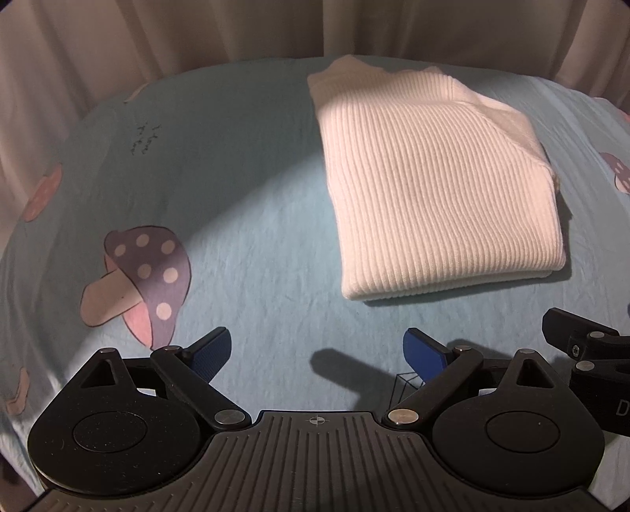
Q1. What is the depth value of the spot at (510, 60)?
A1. 375 millimeters.

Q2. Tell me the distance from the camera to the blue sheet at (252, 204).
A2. 253 millimeters.

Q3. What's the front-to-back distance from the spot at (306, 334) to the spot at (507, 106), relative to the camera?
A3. 35 millimeters.

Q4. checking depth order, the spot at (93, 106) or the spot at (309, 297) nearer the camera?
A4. The spot at (309, 297).

